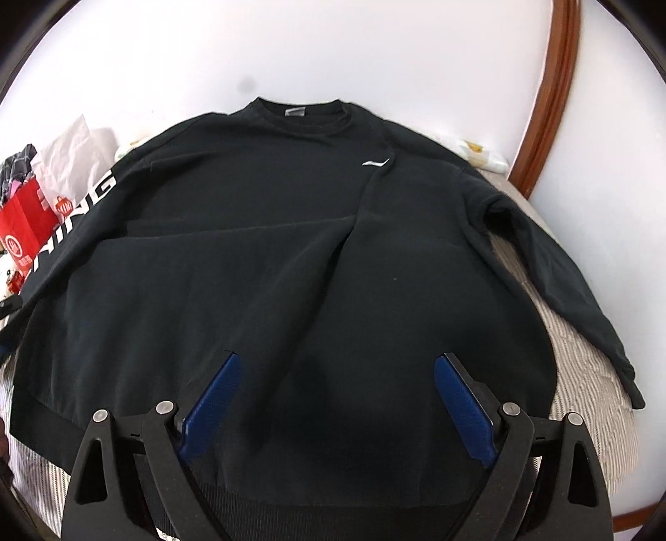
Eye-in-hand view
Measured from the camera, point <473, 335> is 165 millimeters away.
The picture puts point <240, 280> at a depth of 193 millimeters.
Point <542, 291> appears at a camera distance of 222 millimeters.
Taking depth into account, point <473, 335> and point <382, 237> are 120 millimeters apart.
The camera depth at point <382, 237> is 236 millimeters.
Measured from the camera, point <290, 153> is 377 millimeters away.
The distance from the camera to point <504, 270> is 205 millimeters.
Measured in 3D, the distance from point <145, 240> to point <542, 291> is 443 millimeters.
